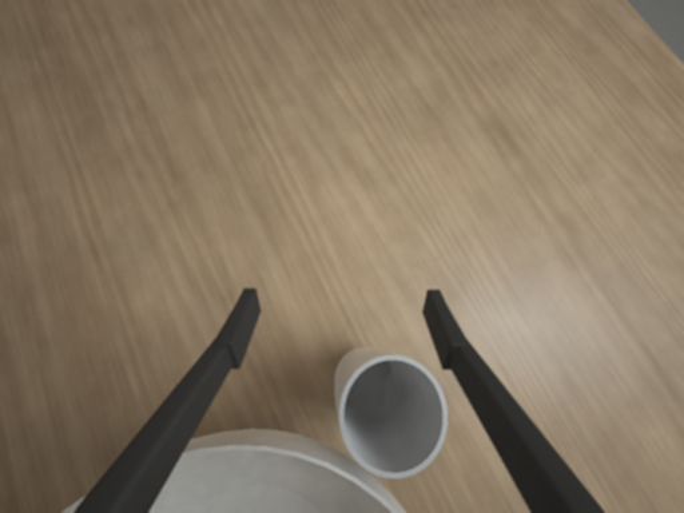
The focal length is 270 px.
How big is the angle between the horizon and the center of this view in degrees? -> 75
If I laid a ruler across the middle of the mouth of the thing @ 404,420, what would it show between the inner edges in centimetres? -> 5.5
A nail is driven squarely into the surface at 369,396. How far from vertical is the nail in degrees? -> 0
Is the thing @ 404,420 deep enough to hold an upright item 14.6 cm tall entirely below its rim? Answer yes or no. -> no
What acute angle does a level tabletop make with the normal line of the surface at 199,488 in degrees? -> 58
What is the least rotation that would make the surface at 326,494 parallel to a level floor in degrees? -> 32
